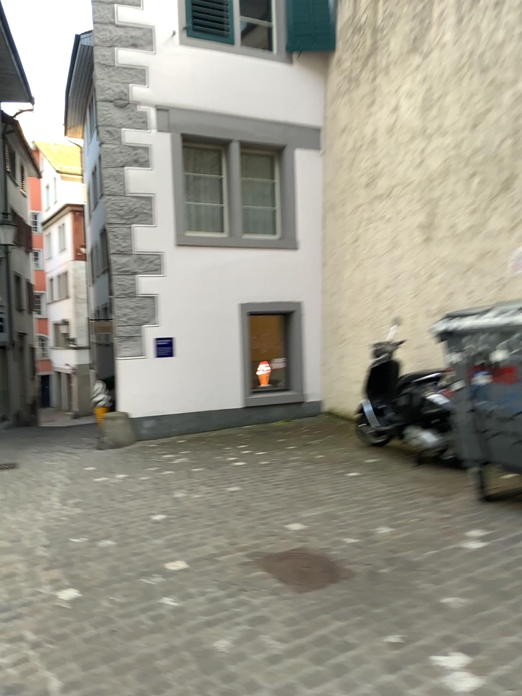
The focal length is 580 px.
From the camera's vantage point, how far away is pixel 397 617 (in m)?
2.42

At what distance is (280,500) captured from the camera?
4.33 metres

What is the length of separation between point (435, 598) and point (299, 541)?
104 cm

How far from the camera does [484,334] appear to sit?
3.77 meters

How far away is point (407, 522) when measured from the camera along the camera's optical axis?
11.7ft

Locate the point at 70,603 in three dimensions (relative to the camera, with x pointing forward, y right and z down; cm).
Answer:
(287, -94, 131)

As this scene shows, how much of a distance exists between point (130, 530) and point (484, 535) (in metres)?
2.26

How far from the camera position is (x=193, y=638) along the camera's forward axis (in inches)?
95.2

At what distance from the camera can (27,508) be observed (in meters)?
4.77

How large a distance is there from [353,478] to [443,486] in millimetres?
792

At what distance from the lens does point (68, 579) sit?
3.18m

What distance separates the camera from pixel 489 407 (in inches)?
143

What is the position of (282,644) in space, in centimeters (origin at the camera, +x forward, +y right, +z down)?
(231, 9, 122)

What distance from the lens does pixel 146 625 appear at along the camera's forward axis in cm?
257

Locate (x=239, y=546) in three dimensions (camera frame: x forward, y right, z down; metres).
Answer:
(3.42, -0.12, 1.22)
